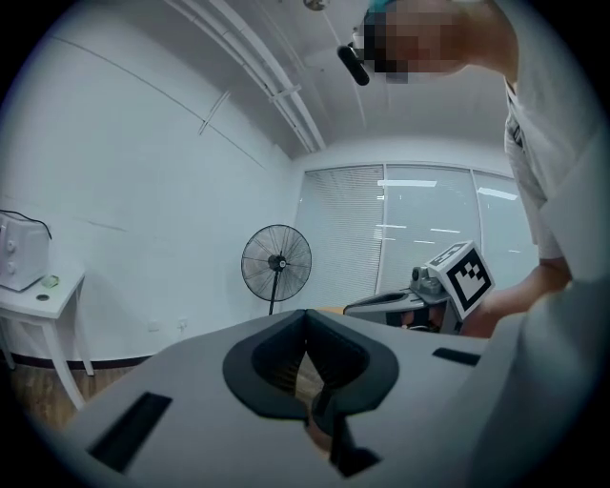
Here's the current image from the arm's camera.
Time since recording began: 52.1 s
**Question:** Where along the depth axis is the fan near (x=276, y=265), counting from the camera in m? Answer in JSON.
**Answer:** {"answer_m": 1.51}

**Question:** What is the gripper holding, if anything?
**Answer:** The gripper doesn't appear to be holding anything.

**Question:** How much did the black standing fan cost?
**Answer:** Can't tell from the photo.

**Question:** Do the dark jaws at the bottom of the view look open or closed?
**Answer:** The jaws look at least partly open, with a gap between them.

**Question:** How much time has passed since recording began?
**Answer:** 52.1 seconds have passed since recording began.

